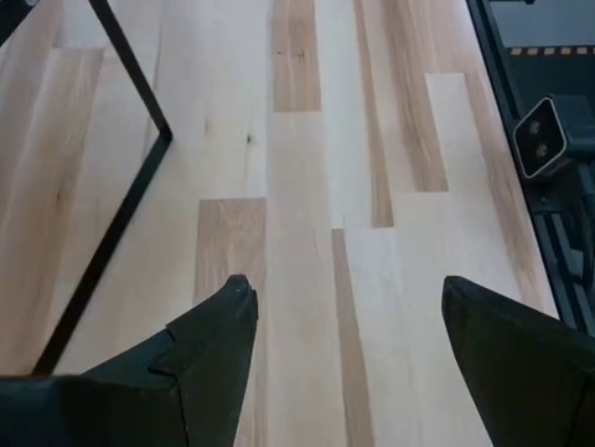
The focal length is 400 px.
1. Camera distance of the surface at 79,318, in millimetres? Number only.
249
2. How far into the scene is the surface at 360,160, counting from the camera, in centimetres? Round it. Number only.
30
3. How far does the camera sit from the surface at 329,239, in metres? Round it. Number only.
0.27
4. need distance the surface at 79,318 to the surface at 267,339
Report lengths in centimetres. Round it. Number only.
12
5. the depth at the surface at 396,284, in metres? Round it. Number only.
0.26
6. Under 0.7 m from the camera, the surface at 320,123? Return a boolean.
True
